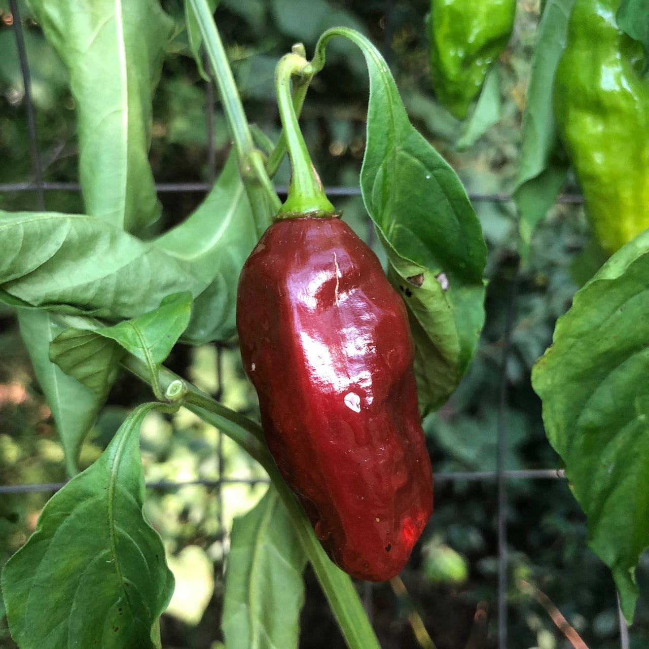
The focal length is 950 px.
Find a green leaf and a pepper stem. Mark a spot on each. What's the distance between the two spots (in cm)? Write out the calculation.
Green leaf: pixel (422, 233), depth ≈ 23.8 cm
Pepper stem: pixel (296, 145), depth ≈ 21.4 cm
Offset across the image ≈ 3.6 cm
Depth offset = 23.8 − 21.4 = 2.4 cm
Straight-line distance = √(offset across the image² + depth offset²) = √(3.6² + 2.4²) = 4.3 cm
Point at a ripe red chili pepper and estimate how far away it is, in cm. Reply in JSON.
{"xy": [338, 391], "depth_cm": 20.8}
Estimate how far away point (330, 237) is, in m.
0.209
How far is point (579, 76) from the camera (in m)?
0.243
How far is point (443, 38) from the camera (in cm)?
25.0
